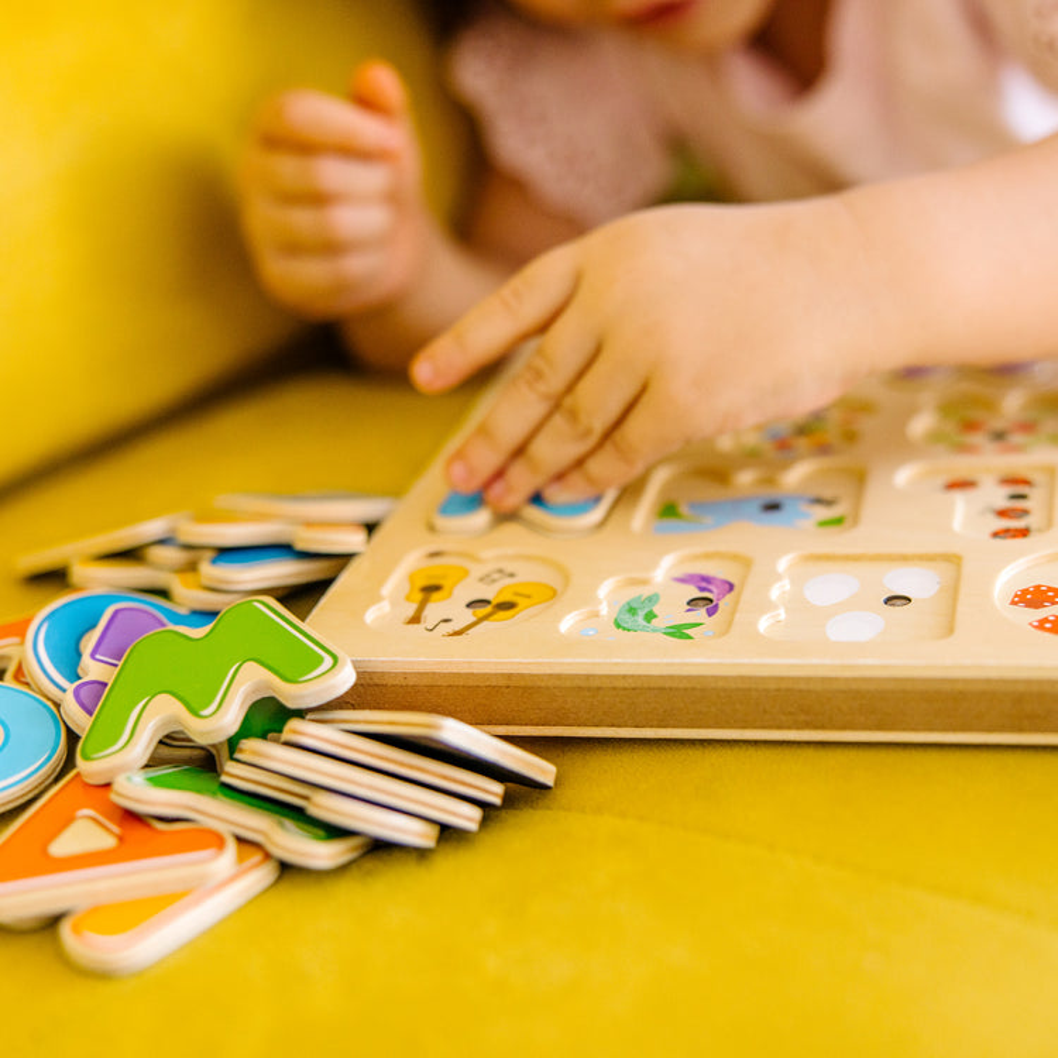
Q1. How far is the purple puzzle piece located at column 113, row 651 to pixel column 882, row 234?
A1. My estimate is 185 mm.

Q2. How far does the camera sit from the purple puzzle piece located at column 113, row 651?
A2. I'd say 340 mm.

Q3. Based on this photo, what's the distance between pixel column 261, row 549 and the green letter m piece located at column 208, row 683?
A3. Around 61 mm, point to point.

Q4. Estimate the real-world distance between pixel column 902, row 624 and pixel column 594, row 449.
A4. I'd say 97 mm.

